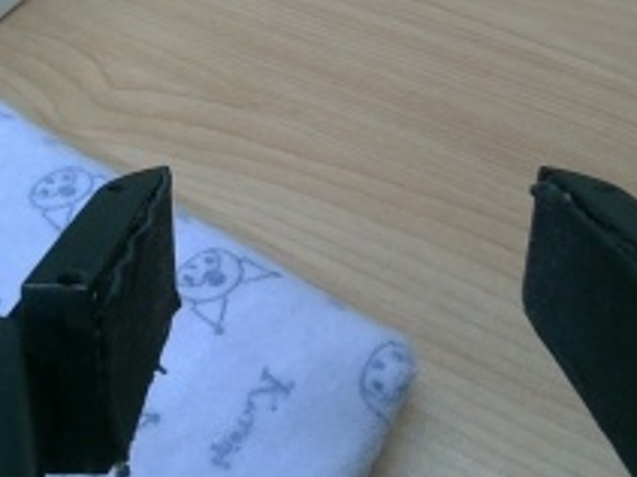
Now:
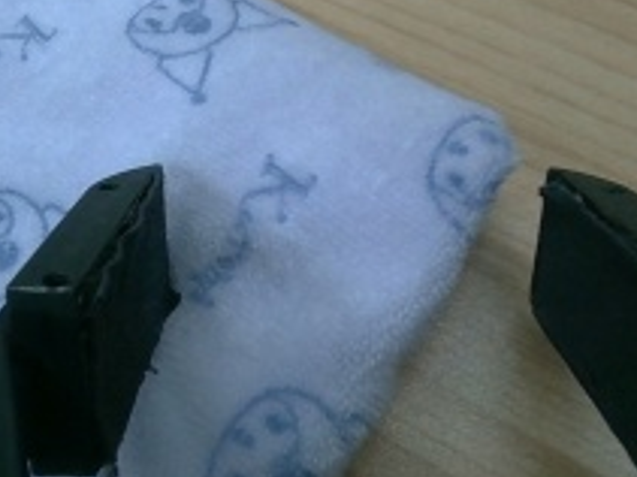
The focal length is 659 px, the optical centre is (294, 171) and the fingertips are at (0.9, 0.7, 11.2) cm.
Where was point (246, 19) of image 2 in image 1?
[247, 274]
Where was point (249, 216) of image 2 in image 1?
[253, 406]
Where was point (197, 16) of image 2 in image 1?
[216, 273]
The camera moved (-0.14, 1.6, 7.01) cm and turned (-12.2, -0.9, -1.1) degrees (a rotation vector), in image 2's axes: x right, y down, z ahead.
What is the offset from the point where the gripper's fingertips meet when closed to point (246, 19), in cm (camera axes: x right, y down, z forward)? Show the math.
In image 1: (247, 274)
Lens distortion: small
Corrected for the turn = (247, 274) rotated by (12.2, 0.9, 1.1) degrees = (257, 132)
Disparity in y = 132 - 19 = 113 px
Pixels from centre = 132 - 171 = -39 px
Depth = (focal length * move down - pixels from centre * move ahead) / disparity = (659 * 1.6 - (-39) * 7.01) / 113 = (1054.4 - (-273.39)) / 113 = 1327.79 / 113 = 11.8 cm
Right of the camera = (x - centre x) * depth / focal length = (246 - 294) * 11.8 / 659 = -0.9 cm
Down from the camera = (y - centre y) * depth / focal length = (19 - 171) * 11.8 / 659 = -2.7 cm
Offset = (right, down, depth) - fingertips = (-0.9, -2.7, 11.8) - (0.9, 0.7, 11.2) = (-1.8, -3.4, 0.6) cm
Between the fingers? no
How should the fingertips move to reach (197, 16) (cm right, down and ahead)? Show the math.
In image 1: (216, 273)
Lens distortion: small
Corrected for the turn = (216, 273) rotated by (12.2, 0.9, 1.1) degrees = (227, 130)
Disparity in y = 130 - 16 = 114 px
Pixels from centre = 130 - 171 = -41 px
Depth = (focal length * move down - pixels from centre * move ahead) / disparity = (659 * 1.6 - (-41) * 7.01) / 114 = (1054.4 - (-287.41)) / 114 = 1341.81 / 114 = 11.8 cm
Right of the camera = (x - centre x) * depth / focal length = (197 - 294) * 11.8 / 659 = -1.7 cm
Down from the camera = (y - centre y) * depth / focal length = (16 - 171) * 11.8 / 659 = -2.8 cm
Offset = (right, down, depth) - fingertips = (-1.7, -2.8, 11.8) - (0.9, 0.7, 11.2) = (-2.6, -3.5, 0.6) cm
Between the fingers? no
